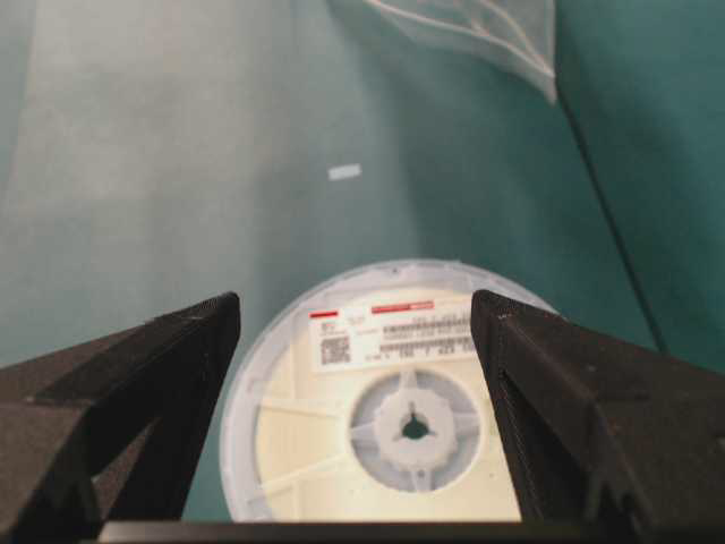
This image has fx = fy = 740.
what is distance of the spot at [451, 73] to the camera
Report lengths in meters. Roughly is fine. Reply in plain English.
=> The distance between the lens and the spot at [451, 73] is 0.46 meters.
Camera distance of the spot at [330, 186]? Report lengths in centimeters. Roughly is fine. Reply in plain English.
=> Looking through the camera, the spot at [330, 186] is about 42 centimeters away.
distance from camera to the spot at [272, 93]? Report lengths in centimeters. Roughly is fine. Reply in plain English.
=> The camera is separated from the spot at [272, 93] by 46 centimeters.
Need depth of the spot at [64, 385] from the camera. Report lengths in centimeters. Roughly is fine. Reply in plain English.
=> Measured from the camera, the spot at [64, 385] is 10 centimeters away.
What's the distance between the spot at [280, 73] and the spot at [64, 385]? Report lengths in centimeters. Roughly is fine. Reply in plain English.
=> The estimated distance from the spot at [64, 385] to the spot at [280, 73] is 40 centimeters.
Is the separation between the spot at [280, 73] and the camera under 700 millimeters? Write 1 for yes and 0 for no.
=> 1
